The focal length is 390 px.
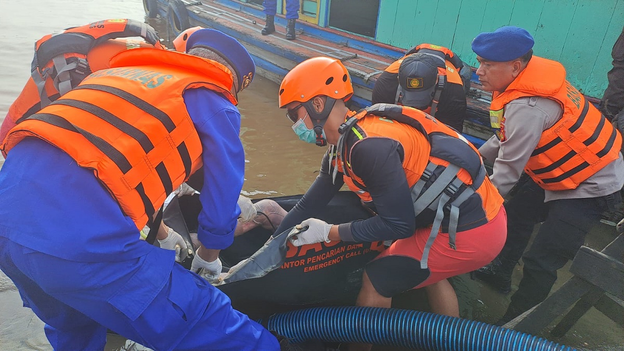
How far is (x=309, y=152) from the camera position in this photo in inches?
203

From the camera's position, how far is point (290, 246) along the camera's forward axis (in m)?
2.28

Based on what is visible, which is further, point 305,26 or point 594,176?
point 305,26

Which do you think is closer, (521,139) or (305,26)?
(521,139)

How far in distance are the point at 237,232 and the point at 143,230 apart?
0.63m

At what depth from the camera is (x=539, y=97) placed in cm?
233

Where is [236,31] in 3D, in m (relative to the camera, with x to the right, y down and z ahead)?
(-1.46, -2.79, 7.54)

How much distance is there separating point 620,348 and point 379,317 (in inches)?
75.4

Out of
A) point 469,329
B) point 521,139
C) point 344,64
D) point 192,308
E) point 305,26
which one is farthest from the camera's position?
point 305,26

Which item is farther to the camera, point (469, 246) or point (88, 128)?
point (469, 246)

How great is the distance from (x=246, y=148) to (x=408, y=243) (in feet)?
11.1

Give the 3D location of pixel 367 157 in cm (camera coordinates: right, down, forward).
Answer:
(25, -8, 176)

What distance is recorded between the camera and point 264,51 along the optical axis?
7.13m

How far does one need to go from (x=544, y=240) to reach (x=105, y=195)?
2544mm

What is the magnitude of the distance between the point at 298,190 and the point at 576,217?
268 centimetres

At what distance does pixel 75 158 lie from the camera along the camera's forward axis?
1238 millimetres

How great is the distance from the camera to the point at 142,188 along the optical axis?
1.40 m

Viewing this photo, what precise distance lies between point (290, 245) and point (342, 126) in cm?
80

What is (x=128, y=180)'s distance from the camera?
4.39ft

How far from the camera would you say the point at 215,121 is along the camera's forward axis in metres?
1.61

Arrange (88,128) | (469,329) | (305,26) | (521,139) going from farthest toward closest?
(305,26), (521,139), (469,329), (88,128)

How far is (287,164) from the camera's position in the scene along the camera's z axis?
16.0ft

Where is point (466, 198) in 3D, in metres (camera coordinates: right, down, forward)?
(0.78, 0.12, 1.96)
